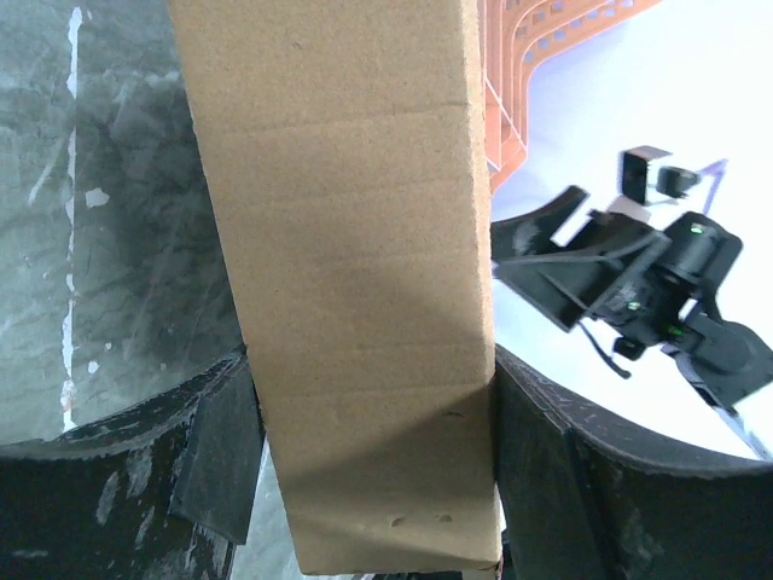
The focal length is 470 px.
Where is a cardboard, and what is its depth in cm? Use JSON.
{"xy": [336, 109], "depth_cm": 10.4}
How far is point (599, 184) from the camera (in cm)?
68.8
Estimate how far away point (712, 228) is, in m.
0.410
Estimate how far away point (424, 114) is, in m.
0.103
